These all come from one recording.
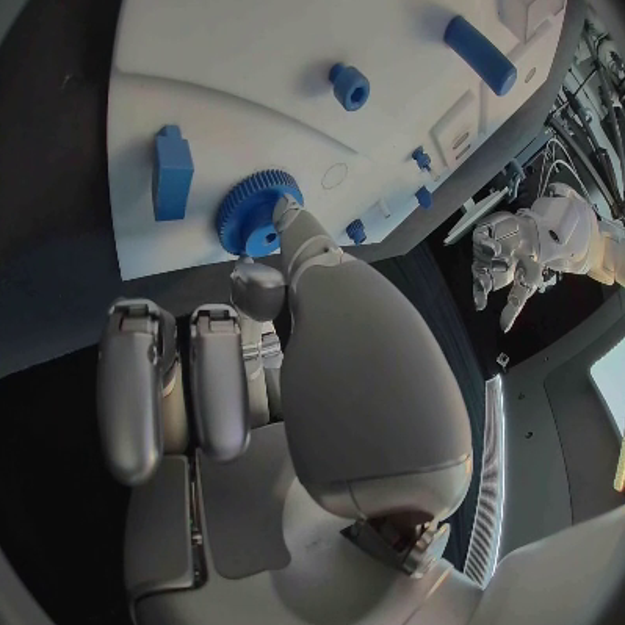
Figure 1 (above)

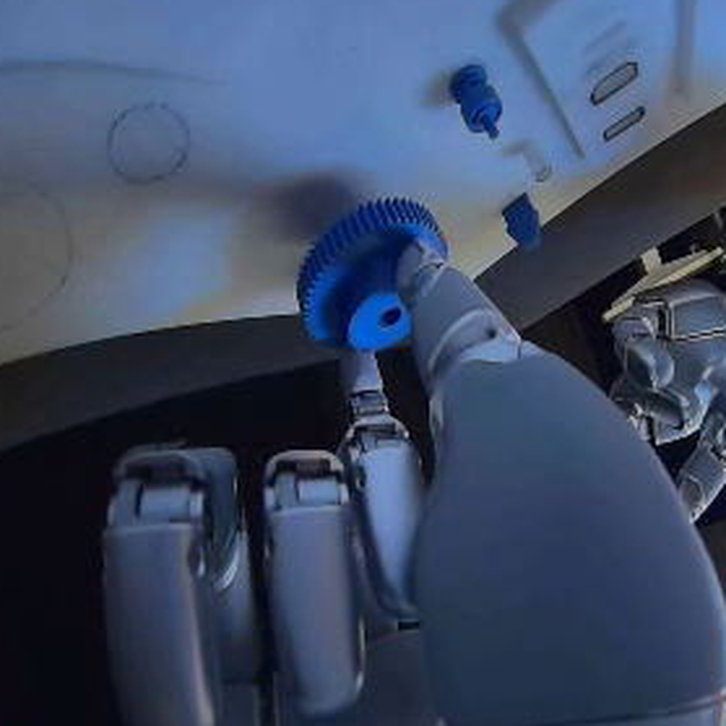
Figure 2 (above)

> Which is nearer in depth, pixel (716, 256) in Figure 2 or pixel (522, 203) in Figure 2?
pixel (522, 203) in Figure 2
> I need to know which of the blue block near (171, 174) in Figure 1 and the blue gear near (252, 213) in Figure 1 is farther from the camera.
the blue gear
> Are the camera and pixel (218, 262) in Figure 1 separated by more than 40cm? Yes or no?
no
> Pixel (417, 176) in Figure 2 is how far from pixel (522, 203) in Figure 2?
8cm
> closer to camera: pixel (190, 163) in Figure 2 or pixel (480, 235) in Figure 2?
pixel (190, 163) in Figure 2
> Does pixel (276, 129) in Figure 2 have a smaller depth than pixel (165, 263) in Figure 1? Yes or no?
yes
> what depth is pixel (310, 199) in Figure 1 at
16cm
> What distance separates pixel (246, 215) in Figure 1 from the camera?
11cm
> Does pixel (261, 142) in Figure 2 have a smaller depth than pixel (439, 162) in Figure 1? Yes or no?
yes
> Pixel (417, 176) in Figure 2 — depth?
15cm
